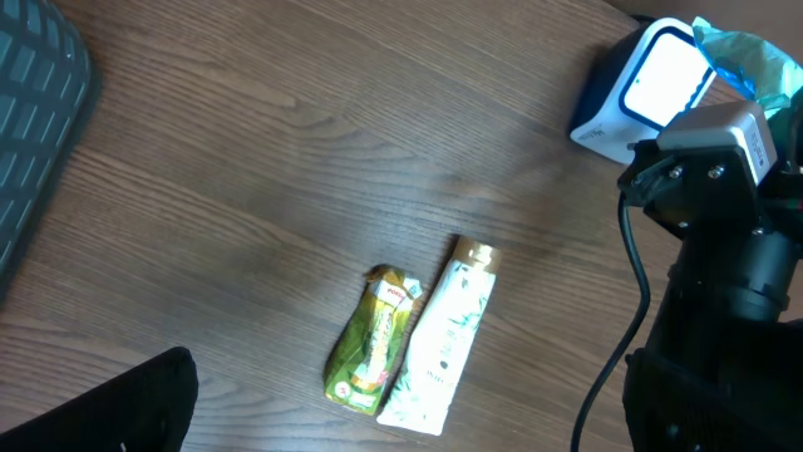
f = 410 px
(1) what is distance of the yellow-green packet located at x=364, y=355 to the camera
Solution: I'd estimate 37.8 centimeters.
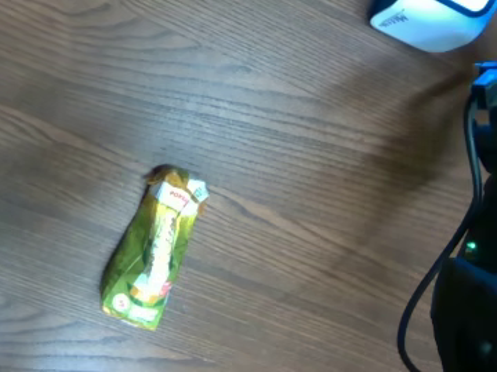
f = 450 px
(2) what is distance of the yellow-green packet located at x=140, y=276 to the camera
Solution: I'd estimate 37.8 centimeters.
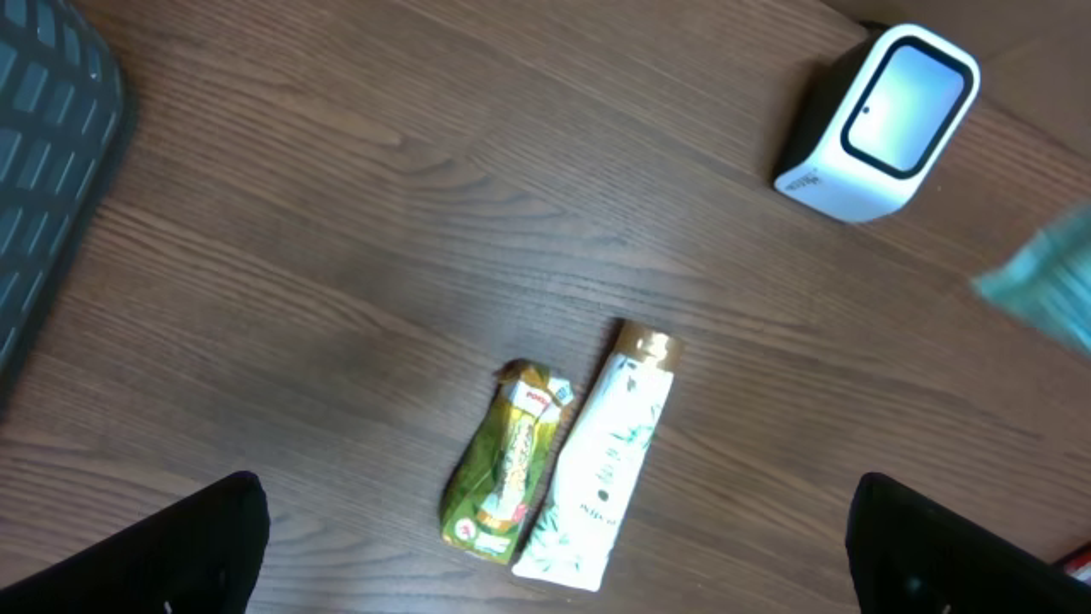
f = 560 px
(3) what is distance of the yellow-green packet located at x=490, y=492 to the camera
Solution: I'd estimate 37.8 centimeters.
